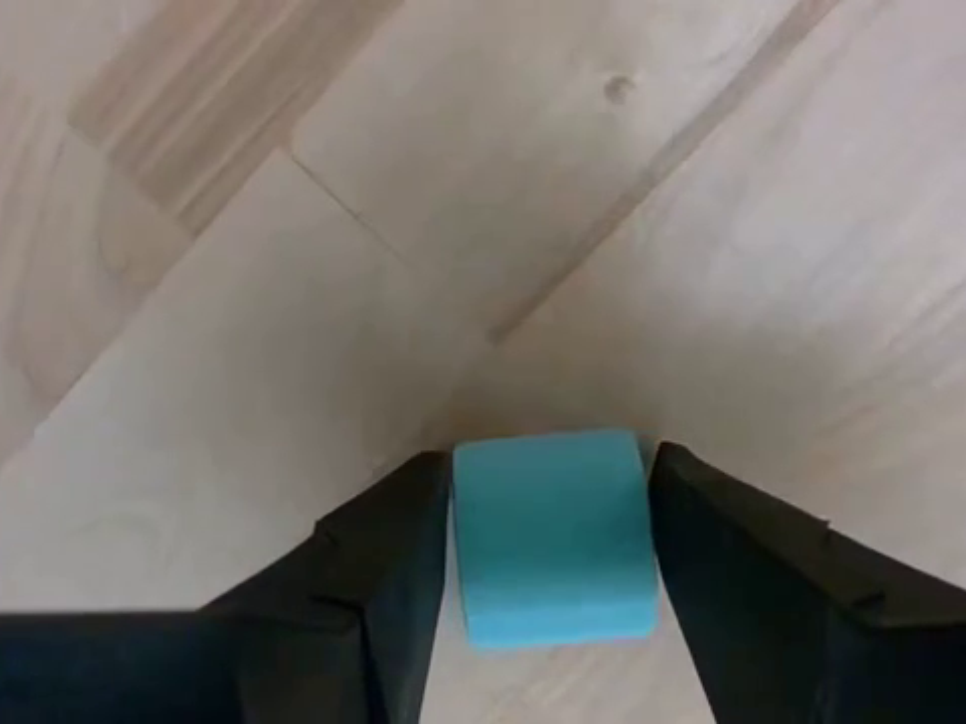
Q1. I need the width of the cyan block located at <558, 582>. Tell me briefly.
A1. 28 millimeters or so.

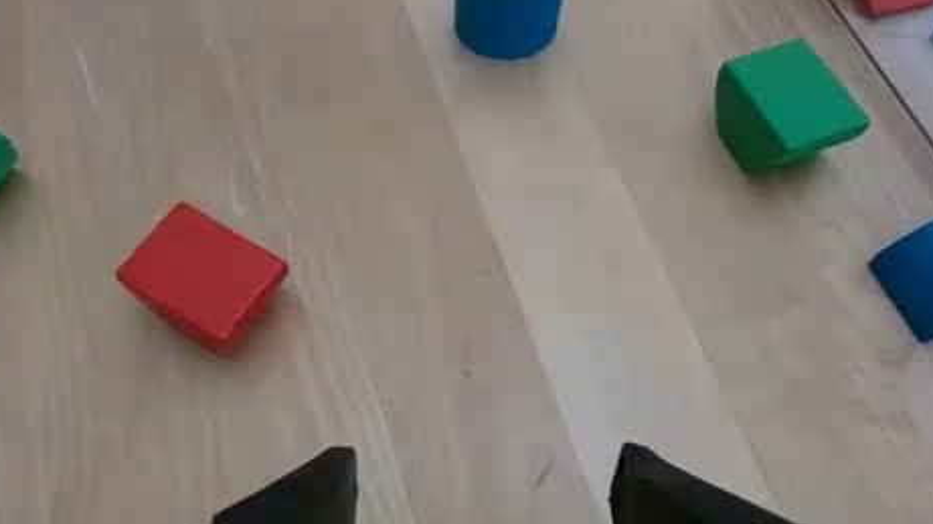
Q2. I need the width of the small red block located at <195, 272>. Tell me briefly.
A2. 39 millimeters or so.

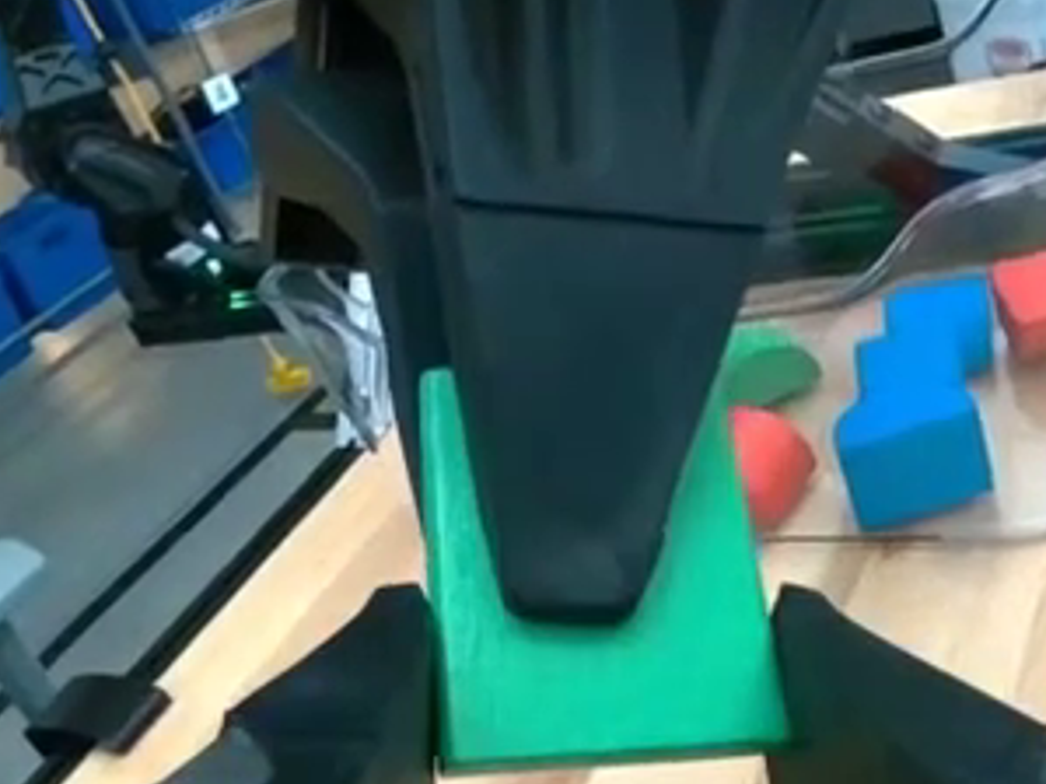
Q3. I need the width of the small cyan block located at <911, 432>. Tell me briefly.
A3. 37 millimeters or so.

